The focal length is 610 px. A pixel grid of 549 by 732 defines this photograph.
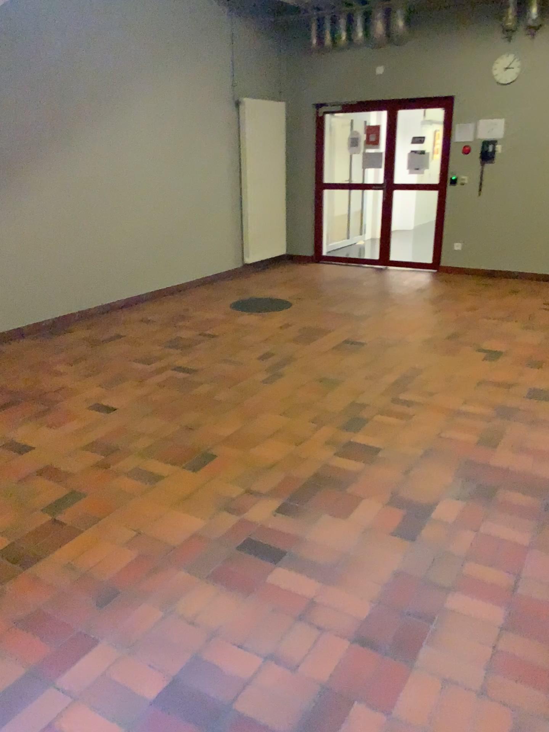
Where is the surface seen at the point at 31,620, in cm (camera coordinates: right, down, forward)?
(-83, 90, 207)

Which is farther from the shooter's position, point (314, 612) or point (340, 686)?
point (314, 612)

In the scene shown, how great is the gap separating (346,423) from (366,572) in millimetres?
1351

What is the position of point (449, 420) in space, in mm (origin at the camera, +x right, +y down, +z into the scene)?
(1045, 371, 3609)

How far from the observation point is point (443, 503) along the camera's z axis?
108 inches

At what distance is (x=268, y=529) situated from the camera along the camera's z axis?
2.57 meters

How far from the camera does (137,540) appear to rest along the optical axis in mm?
2496

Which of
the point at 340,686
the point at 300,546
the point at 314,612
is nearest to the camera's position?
the point at 340,686

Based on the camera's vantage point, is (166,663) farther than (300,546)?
No

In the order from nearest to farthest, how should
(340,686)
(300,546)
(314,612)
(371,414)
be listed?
(340,686) → (314,612) → (300,546) → (371,414)

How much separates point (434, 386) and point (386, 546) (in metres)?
1.87

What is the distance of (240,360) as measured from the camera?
15.3ft

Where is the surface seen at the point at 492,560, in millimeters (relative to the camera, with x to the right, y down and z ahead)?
(846, 784, 2348)

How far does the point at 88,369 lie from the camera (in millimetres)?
4531

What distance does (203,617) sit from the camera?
2.07 m

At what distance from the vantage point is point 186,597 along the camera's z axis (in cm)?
217

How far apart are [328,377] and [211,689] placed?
2.70m

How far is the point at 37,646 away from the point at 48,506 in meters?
0.87

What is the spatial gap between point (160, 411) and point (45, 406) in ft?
2.51

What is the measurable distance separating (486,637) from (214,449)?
1.70 m

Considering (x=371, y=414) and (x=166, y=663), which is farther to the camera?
(x=371, y=414)

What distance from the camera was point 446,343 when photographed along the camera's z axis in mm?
4984

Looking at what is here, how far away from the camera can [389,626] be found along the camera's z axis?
6.66 ft
